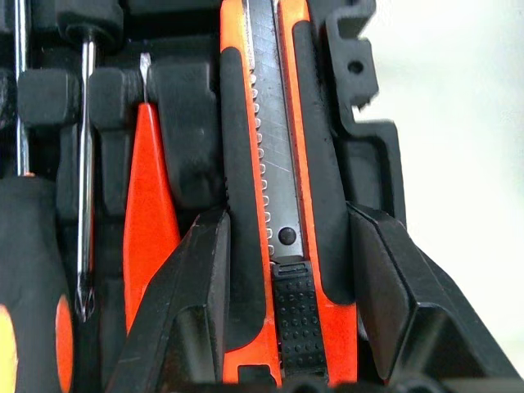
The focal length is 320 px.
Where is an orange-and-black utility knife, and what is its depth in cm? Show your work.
Position in the image: (290, 220)
Edge pixels: (228, 193), (343, 192)
Apparent size = √((343 - 228)² + (193 - 192)²) = 115 px
True size ≈ 3.5 cm
Distance from the camera = focal length · true size / apparent size = 320 · 3.5 / 115 = 9.7 cm
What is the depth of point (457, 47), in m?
0.123
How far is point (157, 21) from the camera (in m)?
0.111
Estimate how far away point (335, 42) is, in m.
0.096
